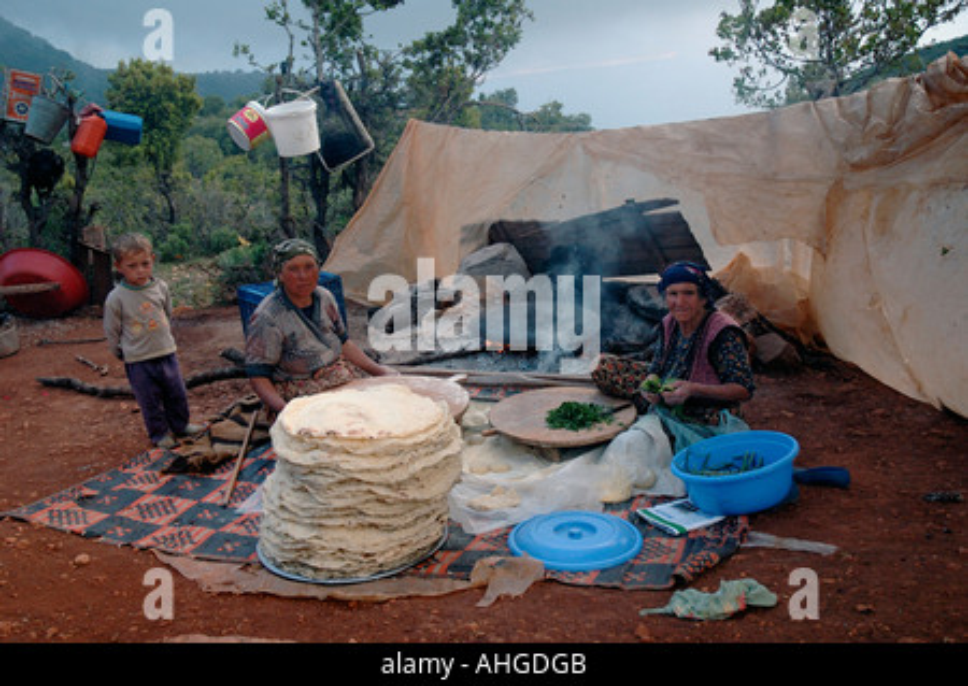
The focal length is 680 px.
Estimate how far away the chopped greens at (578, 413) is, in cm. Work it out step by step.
Opposite edges: (545, 418), (611, 418)
Actual size ≈ 35.2 cm
Size in the image = 611 - 545 = 66 px
Depth = focal length × actual size / size in the image = 680 × 35.2 / 66 = 362.7 cm
